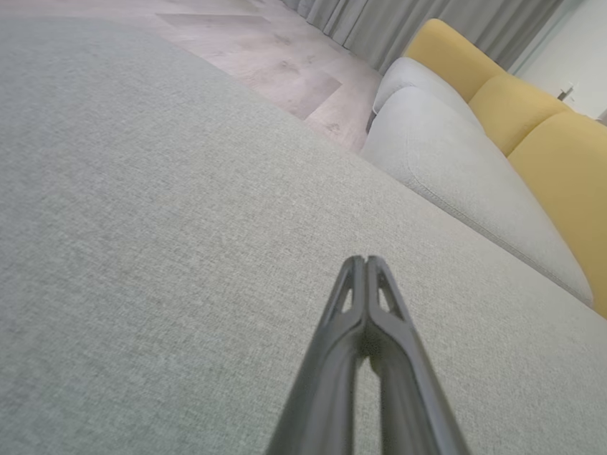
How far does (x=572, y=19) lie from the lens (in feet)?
7.596

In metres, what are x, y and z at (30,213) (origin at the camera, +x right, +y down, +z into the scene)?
(-0.123, -0.006, 0.177)

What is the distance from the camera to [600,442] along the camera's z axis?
22.9cm

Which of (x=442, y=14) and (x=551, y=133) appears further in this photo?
(x=442, y=14)

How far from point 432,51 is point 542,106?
3.867 feet

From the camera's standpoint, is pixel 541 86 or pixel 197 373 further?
pixel 541 86

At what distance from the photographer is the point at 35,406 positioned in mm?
125

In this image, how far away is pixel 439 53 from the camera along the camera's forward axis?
2.385 m

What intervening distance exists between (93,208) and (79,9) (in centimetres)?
135.8

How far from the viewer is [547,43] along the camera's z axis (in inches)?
98.78

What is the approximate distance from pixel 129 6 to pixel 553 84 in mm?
2369

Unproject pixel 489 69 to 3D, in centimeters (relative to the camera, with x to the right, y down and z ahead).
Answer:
(132.2, -114.1, 233.4)

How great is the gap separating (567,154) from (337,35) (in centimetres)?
271.9

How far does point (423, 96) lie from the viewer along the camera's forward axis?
1.301 metres

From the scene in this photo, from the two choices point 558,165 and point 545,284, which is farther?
point 558,165

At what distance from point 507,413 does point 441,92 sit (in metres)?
1.752

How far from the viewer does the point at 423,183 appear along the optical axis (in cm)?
62.3

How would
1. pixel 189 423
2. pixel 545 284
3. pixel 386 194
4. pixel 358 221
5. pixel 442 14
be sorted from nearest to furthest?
pixel 189 423 < pixel 358 221 < pixel 386 194 < pixel 545 284 < pixel 442 14

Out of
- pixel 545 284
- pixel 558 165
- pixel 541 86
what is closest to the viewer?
pixel 545 284

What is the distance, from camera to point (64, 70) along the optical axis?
0.914ft

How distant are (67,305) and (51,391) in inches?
1.38

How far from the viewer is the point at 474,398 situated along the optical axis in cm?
20.9

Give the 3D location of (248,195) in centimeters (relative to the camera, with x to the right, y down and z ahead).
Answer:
(-3.7, -2.2, 25.5)
